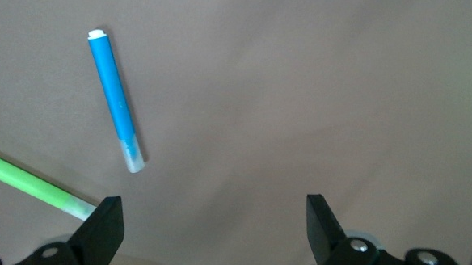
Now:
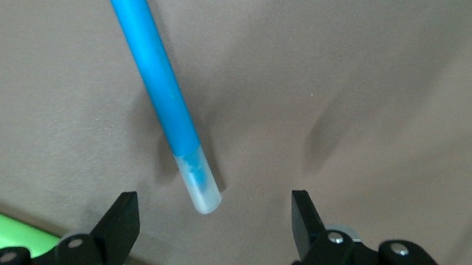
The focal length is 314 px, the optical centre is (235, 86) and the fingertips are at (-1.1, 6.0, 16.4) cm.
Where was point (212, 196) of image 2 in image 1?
[139, 164]
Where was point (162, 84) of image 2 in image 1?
[116, 101]
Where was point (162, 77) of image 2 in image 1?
[117, 97]
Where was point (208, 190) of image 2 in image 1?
[137, 160]
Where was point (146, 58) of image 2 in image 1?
[109, 89]
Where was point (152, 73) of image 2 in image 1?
[111, 96]
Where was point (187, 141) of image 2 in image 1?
[127, 131]
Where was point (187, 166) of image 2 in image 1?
[125, 145]
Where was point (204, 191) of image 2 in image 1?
[134, 160]
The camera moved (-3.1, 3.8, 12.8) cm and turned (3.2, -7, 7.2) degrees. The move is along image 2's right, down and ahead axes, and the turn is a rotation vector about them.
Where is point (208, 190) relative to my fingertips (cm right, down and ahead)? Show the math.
Same point in image 1: (137, 160)
Lens distortion: small
Corrected for the turn = (137, 160) rotated by (-3.2, 7, -7.2) degrees = (187, 186)
Shift in x = 187 - 208 = -21 px
Pixels from centre = 187 - 235 = -48 px
Depth = (focal length * move right - pixels from centre * move ahead) / shift = (314 * (-3.1) - (-48) * 12.8) / (-21) = (-973.4 - (-614.4)) / (-21) = -359 / (-21) = 17.1 cm
Right of the camera = (x - centre x) * depth / focal length = (208 - 235) * 17.1 / 314 = -1.5 cm
Down from the camera = (y - centre y) * depth / focal length = (190 - 86) * 17.1 / 314 = 5.7 cm
Offset = (right, down, depth) - fingertips = (-1.5, 5.7, 17.1) - (-1.1, 6.0, 16.4) = (-0.4, -0.3, 0.7) cm
Would closing now pinch that exact spot? maybe
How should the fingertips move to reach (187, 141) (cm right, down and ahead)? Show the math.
Same point in image 1: (127, 131)
Lens distortion: small
Corrected for the turn = (127, 131) rotated by (-3.2, 7, -7.2) degrees = (175, 158)
Shift in y = 158 - 141 = 17 px
Pixels from centre = 158 - 86 = 72 px
Depth = (focal length * move down - pixels from centre * move ahead) / shift = (314 * 3.8 - 72 * 12.8) / 17 = (1193.2 - 921.6) / 17 = 271.6 / 17 = 16.0 cm
Right of the camera = (x - centre x) * depth / focal length = (187 - 235) * 16.0 / 314 = -2.4 cm
Down from the camera = (y - centre y) * depth / focal length = (141 - 86) * 16.0 / 314 = 2.8 cm
Offset = (right, down, depth) - fingertips = (-2.4, 2.8, 16.0) - (-1.1, 6.0, 16.4) = (-1.3, -3.2, -0.4) cm
Would closing now pinch that exact spot? no
